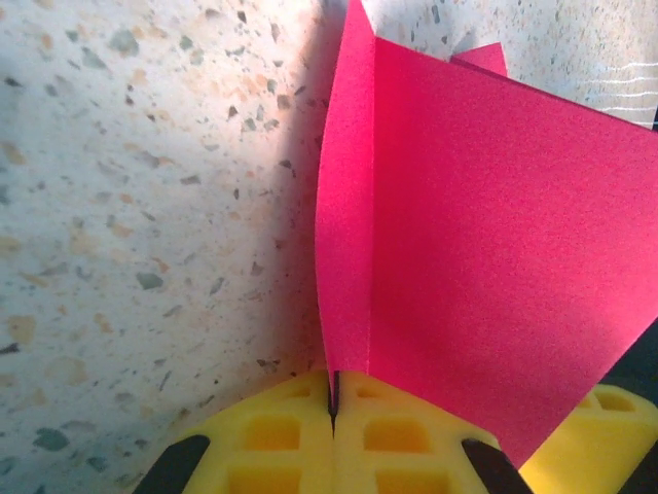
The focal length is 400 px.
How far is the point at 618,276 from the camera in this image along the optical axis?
86 millimetres

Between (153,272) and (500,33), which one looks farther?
(500,33)

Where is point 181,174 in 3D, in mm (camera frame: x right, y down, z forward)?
(-24, -12, 65)

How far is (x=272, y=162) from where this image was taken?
78 mm

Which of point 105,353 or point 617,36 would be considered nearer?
point 105,353

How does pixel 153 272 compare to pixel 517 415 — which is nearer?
pixel 153 272

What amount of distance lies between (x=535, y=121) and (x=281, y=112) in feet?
0.173

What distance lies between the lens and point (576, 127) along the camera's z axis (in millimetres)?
81

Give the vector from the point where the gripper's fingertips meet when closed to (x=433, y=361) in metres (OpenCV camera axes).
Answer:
(0.026, -0.004, 0.010)

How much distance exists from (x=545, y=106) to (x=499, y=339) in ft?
0.176

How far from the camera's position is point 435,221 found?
9.4 centimetres

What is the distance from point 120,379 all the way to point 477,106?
0.086m

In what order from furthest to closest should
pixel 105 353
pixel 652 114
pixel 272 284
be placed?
1. pixel 652 114
2. pixel 272 284
3. pixel 105 353

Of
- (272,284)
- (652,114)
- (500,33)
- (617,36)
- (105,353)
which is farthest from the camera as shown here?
(652,114)

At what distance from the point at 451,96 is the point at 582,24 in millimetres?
169

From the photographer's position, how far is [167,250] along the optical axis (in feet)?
0.216

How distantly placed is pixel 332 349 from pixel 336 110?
0.165 ft

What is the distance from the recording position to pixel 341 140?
82mm

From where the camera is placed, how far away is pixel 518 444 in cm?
10.5

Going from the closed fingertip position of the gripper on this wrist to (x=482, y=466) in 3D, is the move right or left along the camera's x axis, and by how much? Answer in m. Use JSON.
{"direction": "right", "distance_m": 0.021}

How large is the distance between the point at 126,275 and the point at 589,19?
0.819 ft

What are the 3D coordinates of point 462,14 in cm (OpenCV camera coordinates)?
(3.9, -6.8, 11.6)

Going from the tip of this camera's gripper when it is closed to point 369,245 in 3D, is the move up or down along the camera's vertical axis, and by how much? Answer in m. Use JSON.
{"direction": "up", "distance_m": 0.034}

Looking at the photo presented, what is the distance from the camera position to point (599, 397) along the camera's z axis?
0.441 ft

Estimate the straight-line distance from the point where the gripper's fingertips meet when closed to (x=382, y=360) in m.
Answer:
0.020

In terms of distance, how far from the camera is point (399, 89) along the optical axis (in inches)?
3.49

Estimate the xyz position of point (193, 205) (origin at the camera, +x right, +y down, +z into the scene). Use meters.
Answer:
(-0.023, -0.007, 0.067)
